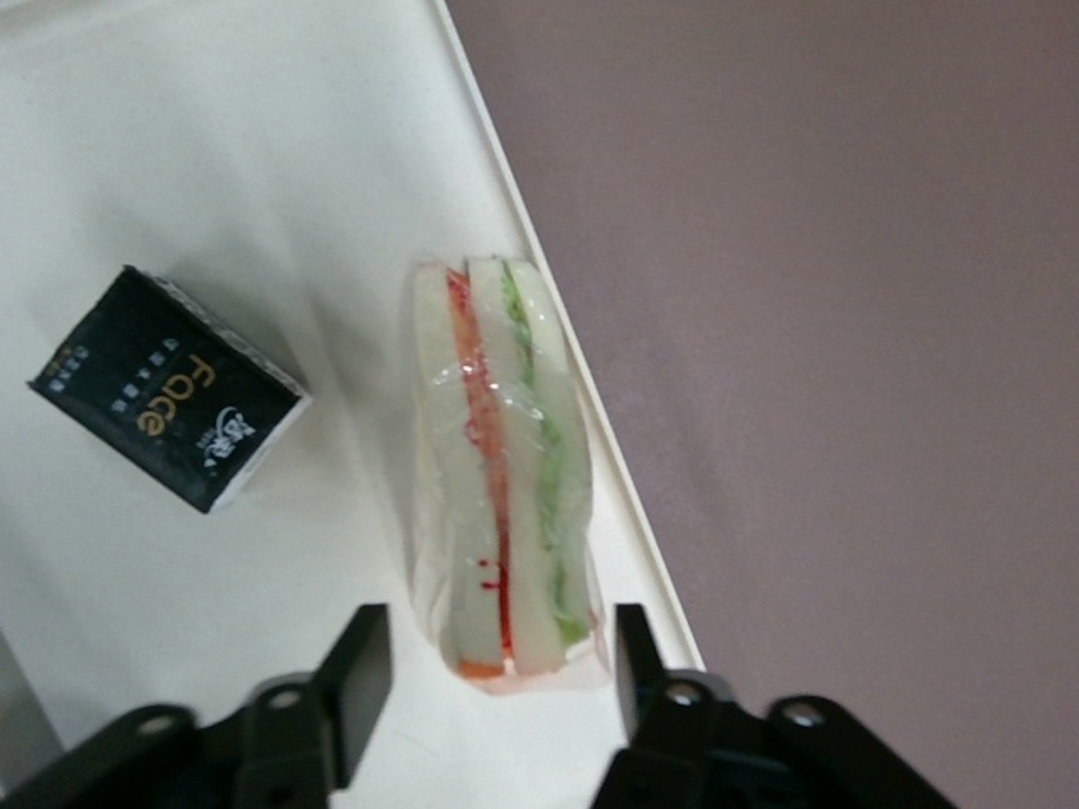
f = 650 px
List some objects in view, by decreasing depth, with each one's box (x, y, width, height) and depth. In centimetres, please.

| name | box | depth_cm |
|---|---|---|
| white tray | [0, 0, 700, 809] | 24.4 |
| black tissue pack | [29, 266, 281, 246] | 21.9 |
| wrapped sandwich | [415, 260, 180, 419] | 18.5 |

